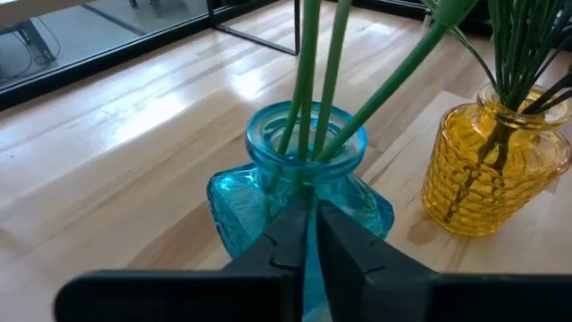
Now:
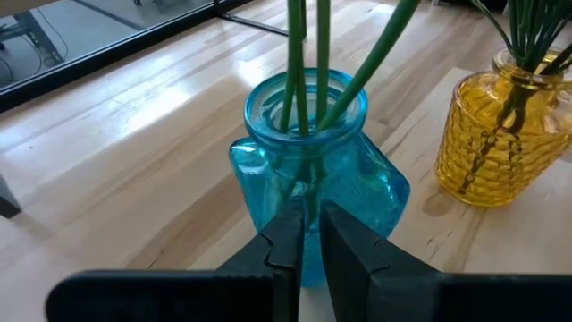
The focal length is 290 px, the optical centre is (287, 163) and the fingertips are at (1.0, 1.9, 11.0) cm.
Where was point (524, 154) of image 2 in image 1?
[506, 189]
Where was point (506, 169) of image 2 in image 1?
[489, 202]
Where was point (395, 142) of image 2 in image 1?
[382, 166]
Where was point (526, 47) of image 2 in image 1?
[511, 86]
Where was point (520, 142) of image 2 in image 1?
[503, 178]
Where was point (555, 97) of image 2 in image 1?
[537, 135]
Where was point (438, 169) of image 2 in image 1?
[424, 196]
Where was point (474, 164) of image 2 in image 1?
[458, 195]
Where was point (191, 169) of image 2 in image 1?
[178, 186]
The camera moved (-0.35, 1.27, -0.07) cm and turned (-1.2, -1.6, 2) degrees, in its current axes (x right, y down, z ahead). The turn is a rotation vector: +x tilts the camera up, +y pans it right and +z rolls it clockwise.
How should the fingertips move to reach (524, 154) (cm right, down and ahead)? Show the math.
Same point in image 1: (506, 189)
Lens distortion: small
With the camera's turn undone = (506, 189) rotated by (1.2, 1.6, -2) degrees = (519, 175)
Disparity in y = 175 - 154 = 21 px
Pixels from centre = 175 - 163 = 12 px
Depth = (focal length * move down - pixels from centre * move ahead) / disparity = (290 * 1.27 - 12 * (-0.07)) / 21 = (368.3 - (-0.84)) / 21 = 369.14 / 21 = 17.6 cm
Right of the camera = (x - centre x) * depth / focal length = (524 - 287) * 17.6 / 290 = 14.4 cm
Down from the camera = (y - centre y) * depth / focal length = (154 - 163) * 17.6 / 290 = -0.5 cm
From the fingertips = (right, down, depth) - fingertips = (14.4, -0.5, 17.6) - (1.0, 1.9, 11.0) = (13.4, -2.4, 6.6) cm
Would the fingertips close on that exact spot? no
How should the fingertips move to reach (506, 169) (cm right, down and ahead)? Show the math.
Same point in image 1: (489, 202)
Lens distortion: small
With the camera's turn undone = (489, 202) rotated by (1.2, 1.6, -2) degrees = (502, 189)
Disparity in y = 189 - 169 = 20 px
Pixels from centre = 189 - 163 = 26 px
Depth = (focal length * move down - pixels from centre * move ahead) / disparity = (290 * 1.27 - 26 * (-0.07)) / 20 = (368.3 - (-1.82)) / 20 = 370.12 / 20 = 18.5 cm
Right of the camera = (x - centre x) * depth / focal length = (506 - 287) * 18.5 / 290 = 14.0 cm
Down from the camera = (y - centre y) * depth / focal length = (169 - 163) * 18.5 / 290 = 0.4 cm
From the fingertips = (right, down, depth) - fingertips = (14.0, 0.4, 18.5) - (1.0, 1.9, 11.0) = (13.0, -1.5, 7.5) cm
Would the fingertips close on that exact spot? no
